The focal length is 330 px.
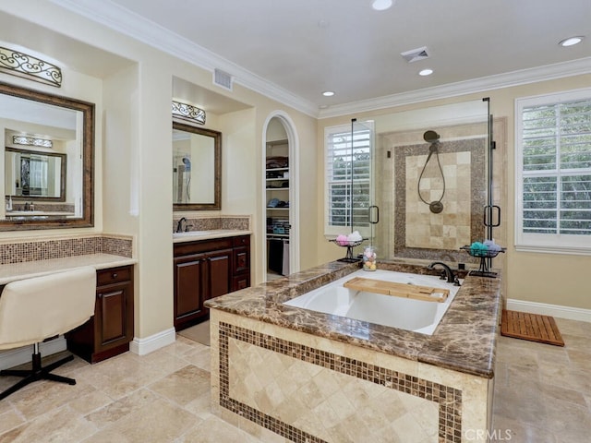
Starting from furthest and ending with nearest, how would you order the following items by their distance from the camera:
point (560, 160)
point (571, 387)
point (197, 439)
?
1. point (560, 160)
2. point (571, 387)
3. point (197, 439)

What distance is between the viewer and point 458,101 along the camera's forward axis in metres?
3.98

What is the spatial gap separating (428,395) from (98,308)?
2338 mm

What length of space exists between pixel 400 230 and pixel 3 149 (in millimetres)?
3675

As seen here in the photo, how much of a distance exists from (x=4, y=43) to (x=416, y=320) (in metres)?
3.62

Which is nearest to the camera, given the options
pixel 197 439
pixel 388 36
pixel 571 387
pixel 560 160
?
pixel 197 439

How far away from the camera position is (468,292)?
6.98ft

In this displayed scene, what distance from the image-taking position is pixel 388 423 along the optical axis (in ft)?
4.21

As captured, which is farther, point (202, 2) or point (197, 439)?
point (202, 2)

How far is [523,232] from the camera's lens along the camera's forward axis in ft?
11.9

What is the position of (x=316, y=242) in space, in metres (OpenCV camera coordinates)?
(0.32, 0.32, 5.02)

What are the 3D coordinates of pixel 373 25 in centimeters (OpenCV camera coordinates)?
(63, -157, 263)

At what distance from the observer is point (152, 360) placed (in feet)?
8.44

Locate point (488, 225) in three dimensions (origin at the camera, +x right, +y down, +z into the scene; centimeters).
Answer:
(182, 4, 308)

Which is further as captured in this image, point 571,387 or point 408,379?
point 571,387

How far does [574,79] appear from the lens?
11.1 feet

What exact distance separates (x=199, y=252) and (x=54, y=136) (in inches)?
61.5

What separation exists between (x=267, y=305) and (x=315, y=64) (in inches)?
104

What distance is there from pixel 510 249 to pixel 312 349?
326 centimetres

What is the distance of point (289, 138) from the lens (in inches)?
179

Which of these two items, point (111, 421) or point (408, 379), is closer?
point (408, 379)

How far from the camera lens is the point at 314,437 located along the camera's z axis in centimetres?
147

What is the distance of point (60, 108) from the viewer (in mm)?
2730
